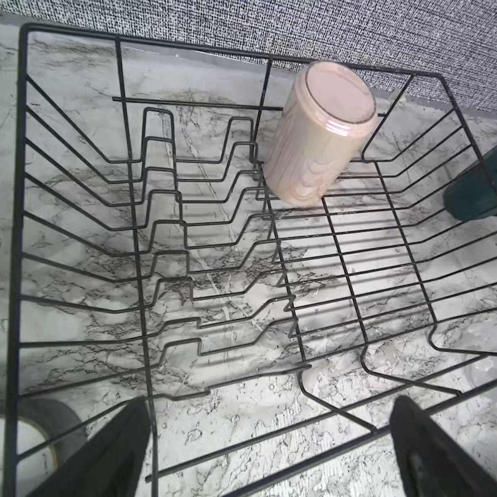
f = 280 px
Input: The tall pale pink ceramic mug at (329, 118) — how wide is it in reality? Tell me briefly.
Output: The tall pale pink ceramic mug at (329, 118) is approximately 7.2 cm in width.
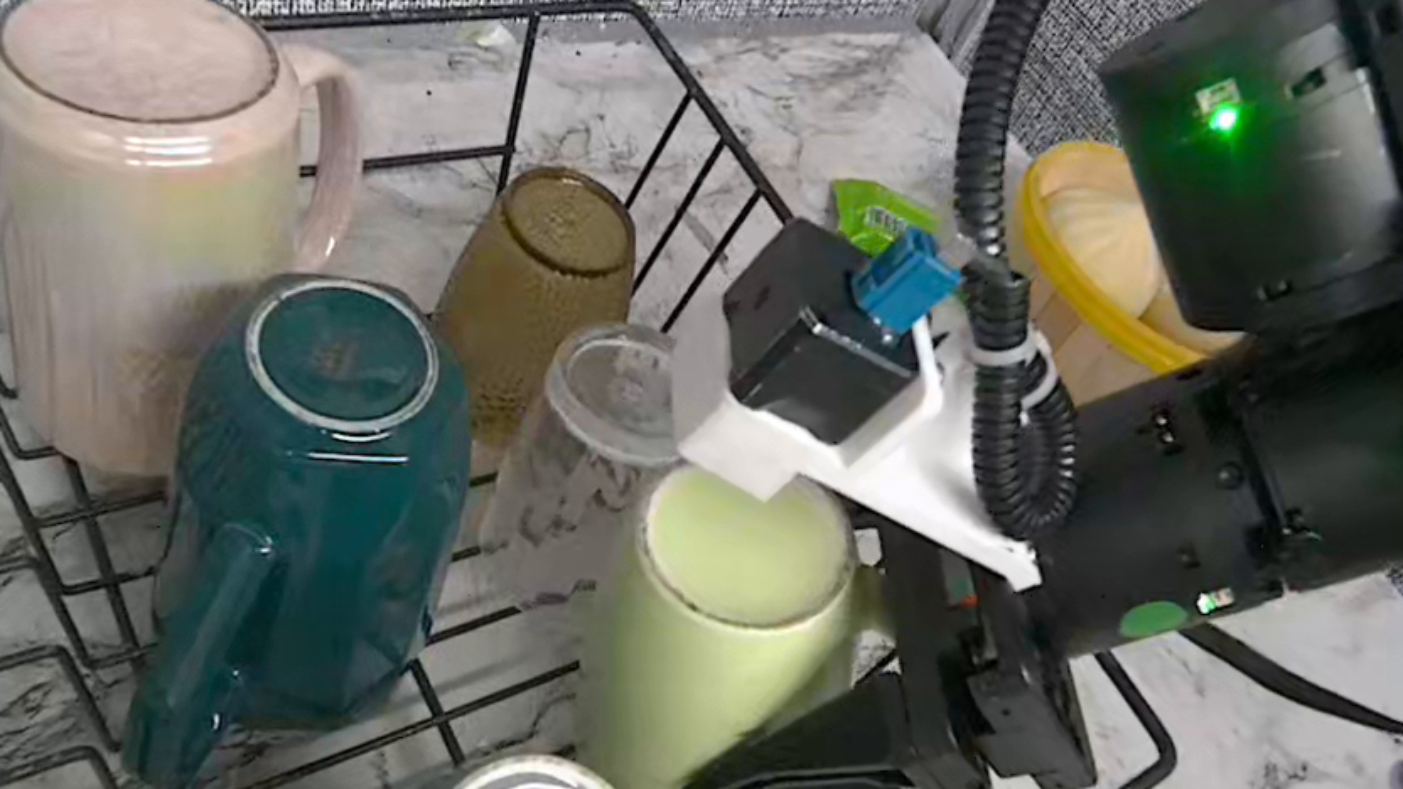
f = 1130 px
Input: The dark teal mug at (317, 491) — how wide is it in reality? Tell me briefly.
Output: The dark teal mug at (317, 491) is approximately 6.8 cm in width.
